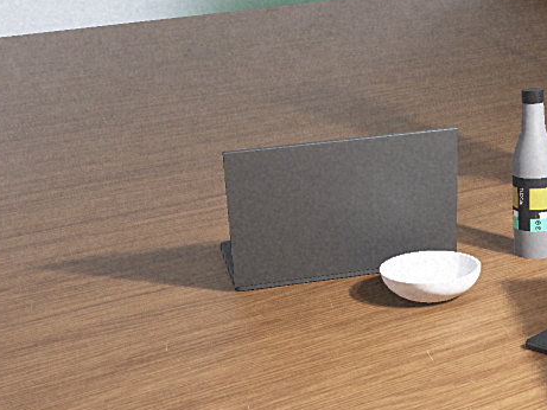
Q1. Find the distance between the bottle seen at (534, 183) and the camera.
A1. ~1.45 m.

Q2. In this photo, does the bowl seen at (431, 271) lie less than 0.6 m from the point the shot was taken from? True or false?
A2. False.

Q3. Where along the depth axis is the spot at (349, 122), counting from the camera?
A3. ~2.55 m.

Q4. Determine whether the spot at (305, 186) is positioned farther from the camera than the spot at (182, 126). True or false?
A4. False.

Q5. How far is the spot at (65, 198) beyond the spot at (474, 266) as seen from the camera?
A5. ~0.67 m.

